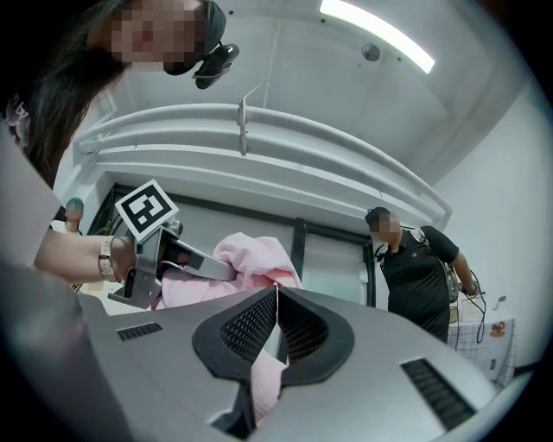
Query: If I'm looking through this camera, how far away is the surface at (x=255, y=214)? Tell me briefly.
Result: Roughly 127.0 cm.
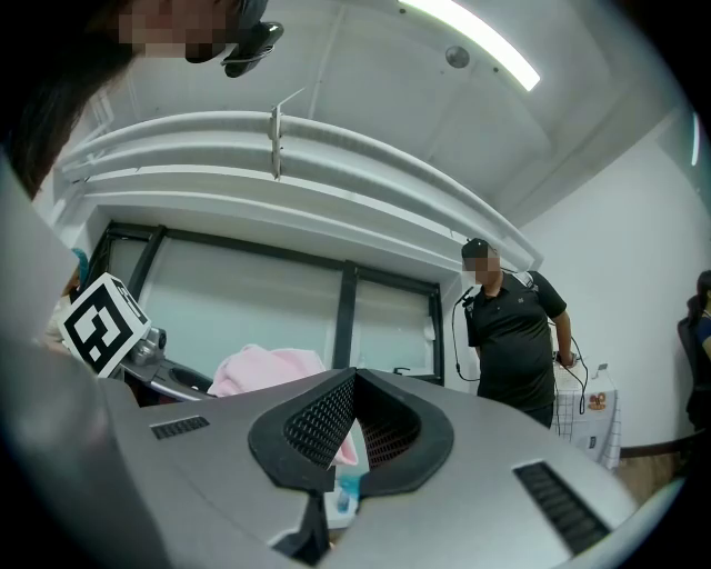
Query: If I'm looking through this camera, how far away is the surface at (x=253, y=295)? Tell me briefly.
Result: Roughly 107.2 cm.
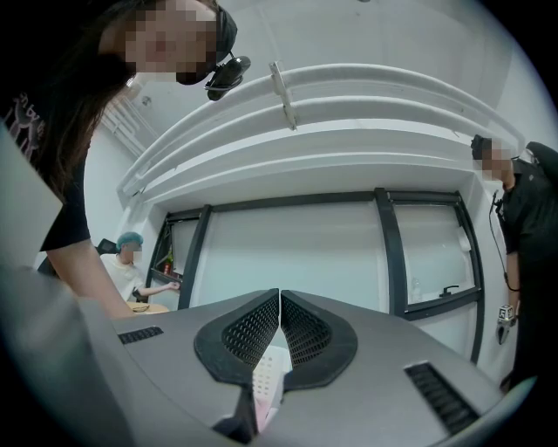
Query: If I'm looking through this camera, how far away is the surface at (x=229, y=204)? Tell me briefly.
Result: Roughly 126.6 cm.
